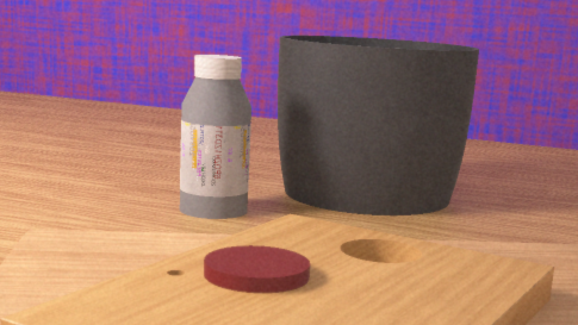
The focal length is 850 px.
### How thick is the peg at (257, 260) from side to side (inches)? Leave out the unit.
1.9

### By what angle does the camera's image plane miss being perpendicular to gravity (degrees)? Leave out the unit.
79

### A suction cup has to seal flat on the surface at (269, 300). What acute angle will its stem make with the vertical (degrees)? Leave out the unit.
0

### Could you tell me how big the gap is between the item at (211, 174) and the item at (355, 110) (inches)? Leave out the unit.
1.5

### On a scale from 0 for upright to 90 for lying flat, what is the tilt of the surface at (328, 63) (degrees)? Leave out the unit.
0

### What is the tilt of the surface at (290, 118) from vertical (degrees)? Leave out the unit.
4

